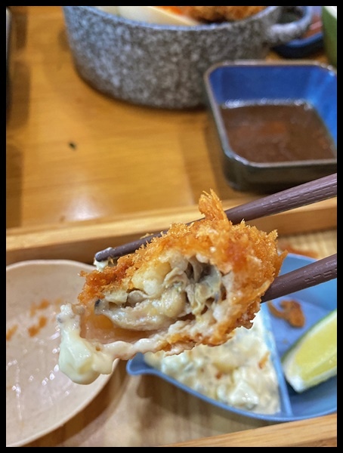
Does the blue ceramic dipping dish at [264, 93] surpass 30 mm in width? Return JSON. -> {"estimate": true}
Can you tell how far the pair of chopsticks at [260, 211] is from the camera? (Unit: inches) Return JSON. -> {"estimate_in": 9}
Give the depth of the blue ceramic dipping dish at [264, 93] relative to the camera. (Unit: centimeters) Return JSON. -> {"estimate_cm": 40}
